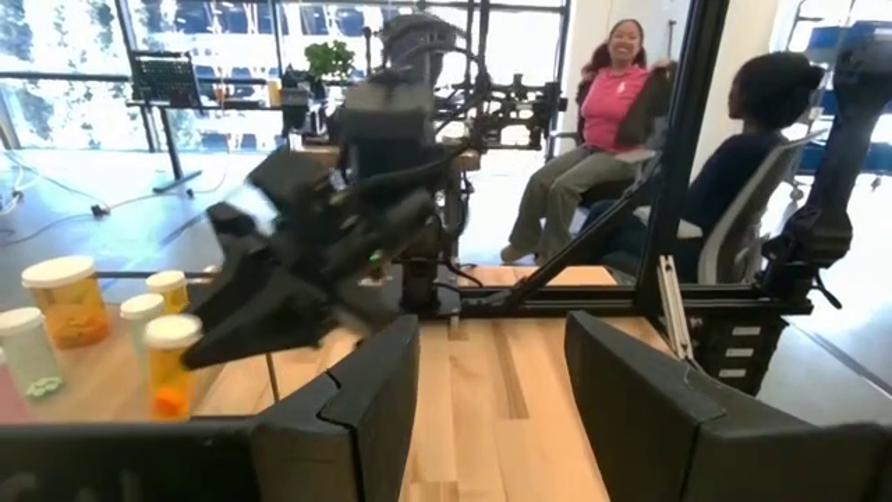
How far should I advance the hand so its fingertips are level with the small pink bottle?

13.3 cm

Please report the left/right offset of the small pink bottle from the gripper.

left: 28.4 cm

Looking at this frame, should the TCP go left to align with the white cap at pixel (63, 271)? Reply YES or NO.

YES

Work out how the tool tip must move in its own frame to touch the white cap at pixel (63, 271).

left: 32.1 cm / down: 7.9 cm / forward: 23.4 cm

